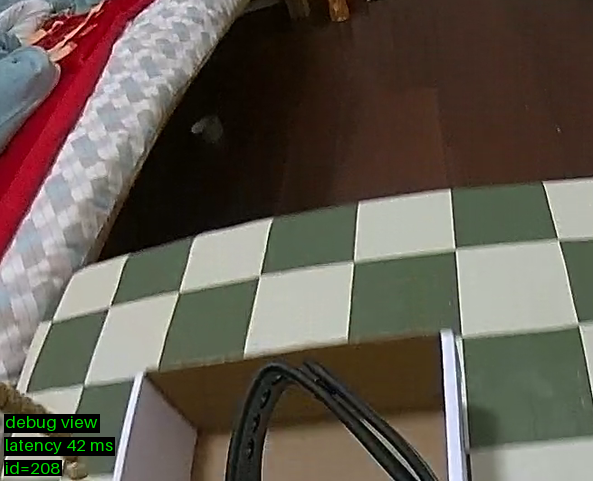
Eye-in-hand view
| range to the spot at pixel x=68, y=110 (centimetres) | 80.8 |
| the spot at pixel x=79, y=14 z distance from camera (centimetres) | 160.7 |
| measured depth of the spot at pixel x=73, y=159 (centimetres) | 72.9 |
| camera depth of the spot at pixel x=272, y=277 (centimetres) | 43.1 |
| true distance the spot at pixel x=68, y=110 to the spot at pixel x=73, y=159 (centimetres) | 13.1 |
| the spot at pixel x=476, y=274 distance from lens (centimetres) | 36.9 |
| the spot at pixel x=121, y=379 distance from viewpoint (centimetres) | 41.3 |
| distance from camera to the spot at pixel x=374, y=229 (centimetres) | 43.3 |
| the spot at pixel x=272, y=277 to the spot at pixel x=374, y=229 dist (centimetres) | 8.6 |
